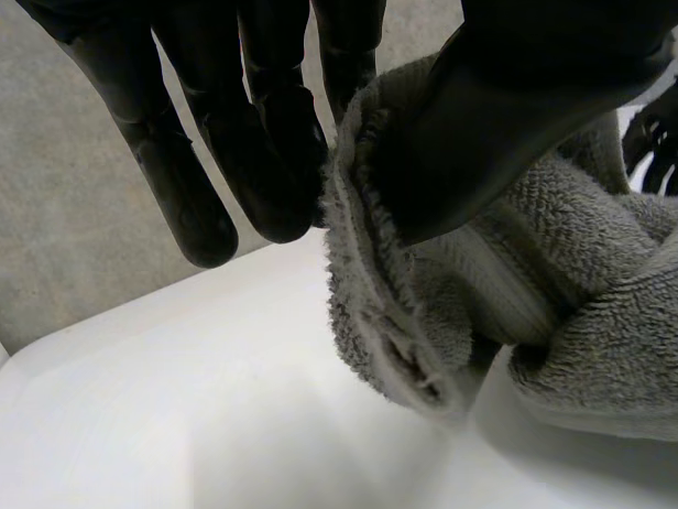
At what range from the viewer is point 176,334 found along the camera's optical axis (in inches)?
20.47

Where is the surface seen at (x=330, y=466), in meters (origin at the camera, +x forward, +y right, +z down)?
(0.275, -0.005, 0.136)

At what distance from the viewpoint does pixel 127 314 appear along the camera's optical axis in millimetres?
628

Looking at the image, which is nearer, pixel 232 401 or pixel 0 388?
pixel 232 401

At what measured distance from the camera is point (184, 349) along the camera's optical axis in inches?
18.73

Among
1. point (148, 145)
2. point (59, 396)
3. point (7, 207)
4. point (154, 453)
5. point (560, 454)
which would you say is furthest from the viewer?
point (7, 207)

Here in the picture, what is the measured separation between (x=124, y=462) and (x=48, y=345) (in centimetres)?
36.8

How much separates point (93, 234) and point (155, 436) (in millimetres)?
405

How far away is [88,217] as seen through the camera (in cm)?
63.5

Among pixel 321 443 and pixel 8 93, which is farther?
pixel 8 93

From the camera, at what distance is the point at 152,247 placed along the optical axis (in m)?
0.676

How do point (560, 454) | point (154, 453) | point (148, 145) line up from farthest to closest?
point (154, 453) → point (560, 454) → point (148, 145)

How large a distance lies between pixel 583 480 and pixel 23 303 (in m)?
0.724

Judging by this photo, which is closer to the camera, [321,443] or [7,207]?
[321,443]

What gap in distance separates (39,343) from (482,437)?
64.9 cm

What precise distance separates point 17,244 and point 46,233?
4.1cm

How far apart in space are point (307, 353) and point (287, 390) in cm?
4.9

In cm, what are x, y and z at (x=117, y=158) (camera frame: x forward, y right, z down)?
(63.0, -32.6, -14.2)

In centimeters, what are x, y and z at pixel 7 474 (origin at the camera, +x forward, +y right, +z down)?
(36.7, -28.7, 19.0)

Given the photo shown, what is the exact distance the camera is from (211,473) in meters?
0.300

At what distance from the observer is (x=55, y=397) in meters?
0.464

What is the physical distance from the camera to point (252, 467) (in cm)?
29.4

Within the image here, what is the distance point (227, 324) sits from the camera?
1.655 ft
